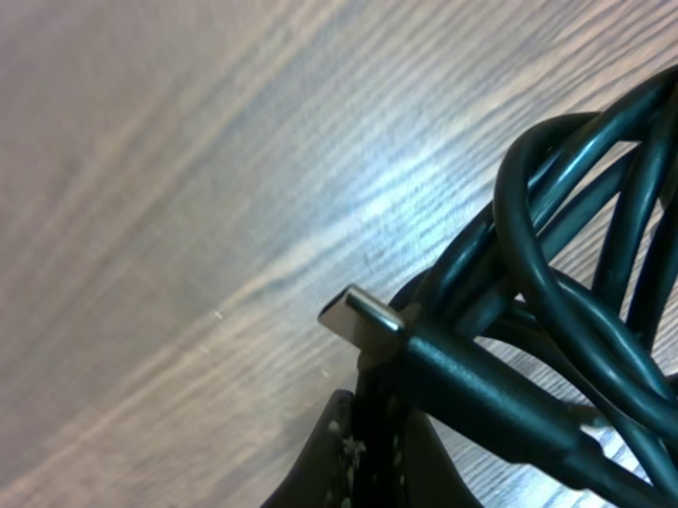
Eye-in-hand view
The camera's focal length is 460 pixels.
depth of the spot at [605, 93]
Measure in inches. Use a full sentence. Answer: The camera sees the spot at [605, 93] at a depth of 9.1 in.
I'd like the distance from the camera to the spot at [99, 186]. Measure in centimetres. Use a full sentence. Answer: In camera coordinates, the spot at [99, 186] has a depth of 27.1 cm.
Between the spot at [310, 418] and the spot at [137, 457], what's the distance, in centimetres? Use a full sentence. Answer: Between the spot at [310, 418] and the spot at [137, 457], the distance is 9.4 cm.
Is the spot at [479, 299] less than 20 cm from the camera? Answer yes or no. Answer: Yes.
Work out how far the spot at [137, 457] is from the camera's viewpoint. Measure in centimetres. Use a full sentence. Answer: The estimated depth of the spot at [137, 457] from the camera is 25.0 cm.
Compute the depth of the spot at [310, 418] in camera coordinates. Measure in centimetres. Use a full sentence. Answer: From the lens, the spot at [310, 418] is about 23.8 cm away.
